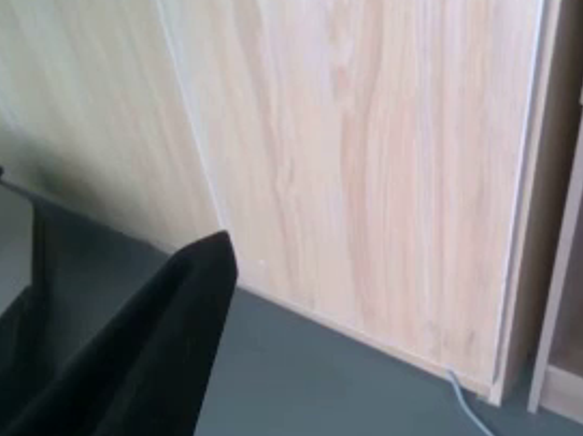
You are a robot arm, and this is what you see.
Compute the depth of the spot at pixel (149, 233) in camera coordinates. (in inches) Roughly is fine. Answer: 45in
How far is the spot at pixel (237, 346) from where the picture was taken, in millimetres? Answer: 1080mm
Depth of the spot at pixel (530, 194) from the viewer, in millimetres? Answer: 676mm
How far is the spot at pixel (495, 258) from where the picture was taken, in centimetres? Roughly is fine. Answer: 75cm
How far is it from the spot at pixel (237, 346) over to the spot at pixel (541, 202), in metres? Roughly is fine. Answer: 0.54m
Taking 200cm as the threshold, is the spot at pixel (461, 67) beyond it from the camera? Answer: No
